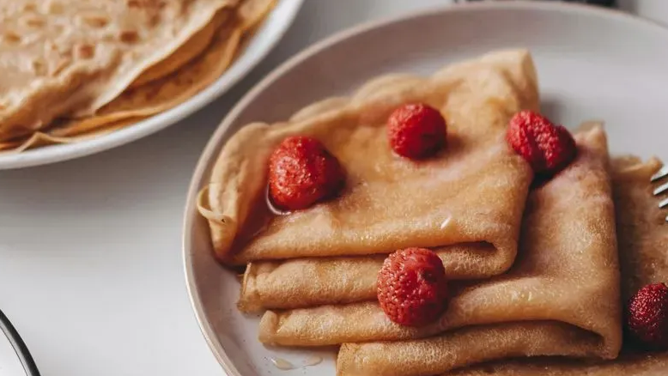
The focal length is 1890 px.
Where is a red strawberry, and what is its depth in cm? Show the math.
Position in the image: (413, 287)
Endpoints: (409, 247), (415, 327)
Size in the image = sqrt((415 - 409)^2 + (327 - 247)^2) = 80 px
True size: about 2.2 cm
Distance from the camera = focal length * true size / size in the image = 1890 * 2.2 / 80 = 52.0 cm
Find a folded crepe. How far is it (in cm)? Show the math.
Position in the image: (499, 306)
Endpoints: (263, 342), (616, 241)
Size in the image = sqrt((616 - 263)^2 + (342 - 241)^2) = 367 px
True size: about 10.0 cm
Distance from the camera = focal length * true size / size in the image = 1890 * 10.0 / 367 = 51.5 cm
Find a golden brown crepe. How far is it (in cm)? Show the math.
Position in the image: (389, 181)
Endpoints: (208, 217), (537, 103)
Size in the image = sqrt((537 - 208)^2 + (217 - 103)^2) = 348 px
True size: about 10.1 cm
Distance from the camera = focal length * true size / size in the image = 1890 * 10.1 / 348 = 54.9 cm
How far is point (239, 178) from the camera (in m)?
0.554
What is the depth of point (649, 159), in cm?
57.5
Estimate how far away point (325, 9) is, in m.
0.653
